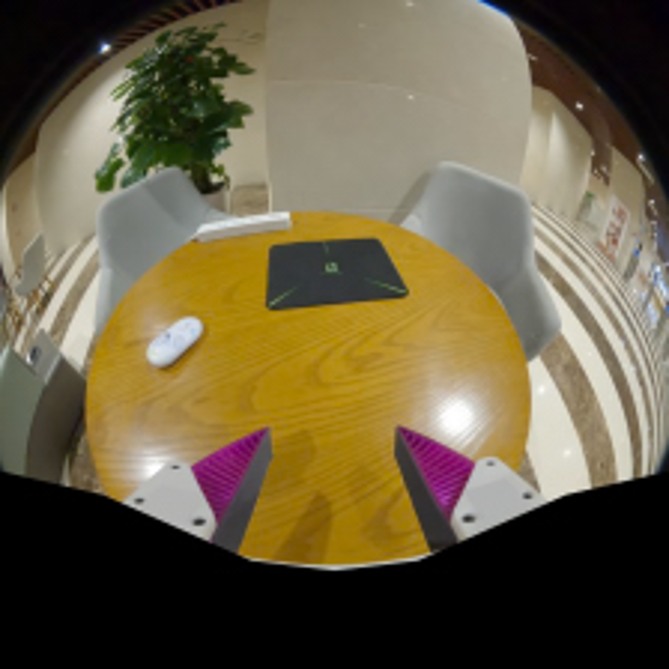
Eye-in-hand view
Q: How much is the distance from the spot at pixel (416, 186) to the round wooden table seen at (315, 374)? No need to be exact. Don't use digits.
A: one hundred twelve centimetres
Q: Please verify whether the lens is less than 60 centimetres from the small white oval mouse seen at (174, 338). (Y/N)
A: Y
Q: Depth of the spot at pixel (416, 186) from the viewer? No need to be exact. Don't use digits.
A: one hundred six centimetres
